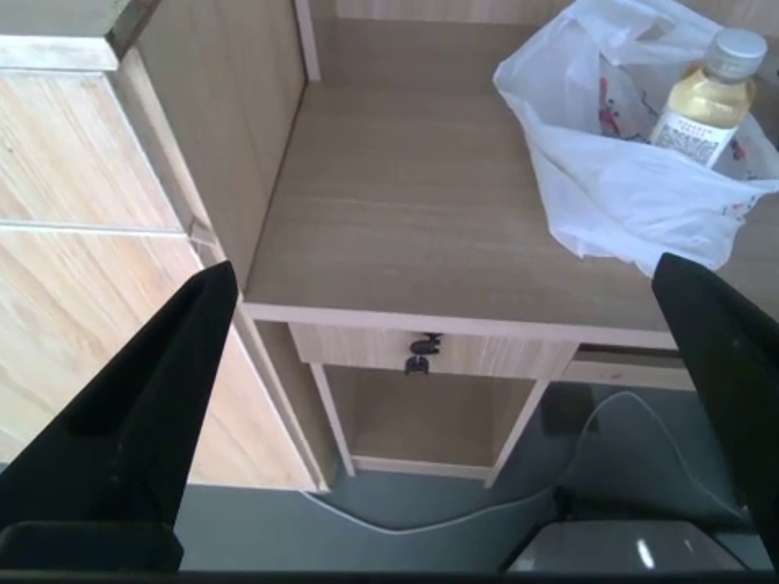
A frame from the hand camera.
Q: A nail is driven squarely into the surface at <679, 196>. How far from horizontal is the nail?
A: 38°.
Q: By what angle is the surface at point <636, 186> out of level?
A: 58°.
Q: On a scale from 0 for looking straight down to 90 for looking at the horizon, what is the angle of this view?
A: 34°.
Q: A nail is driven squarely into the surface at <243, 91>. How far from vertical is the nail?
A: 90°.
